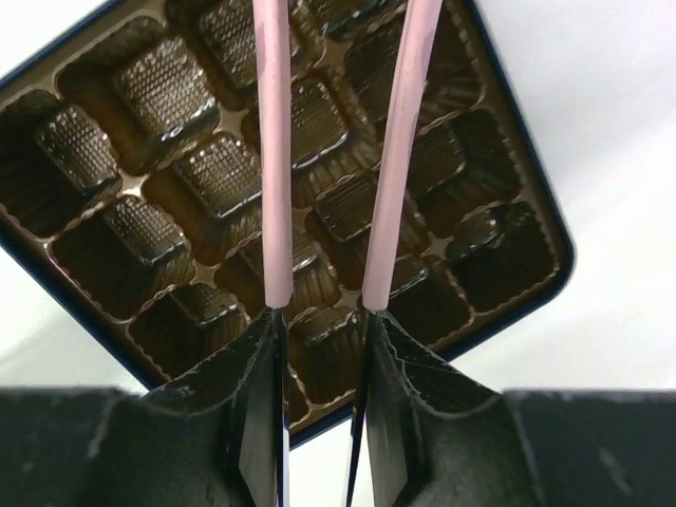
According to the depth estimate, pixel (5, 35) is 18 cm from the camera.
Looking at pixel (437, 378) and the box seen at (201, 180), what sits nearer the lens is pixel (437, 378).
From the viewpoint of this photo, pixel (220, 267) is 18 cm away.
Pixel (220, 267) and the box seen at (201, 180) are 5 cm apart.
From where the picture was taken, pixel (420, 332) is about 22 cm away.
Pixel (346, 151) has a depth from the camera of 20 cm.
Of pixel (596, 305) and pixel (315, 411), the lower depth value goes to pixel (315, 411).
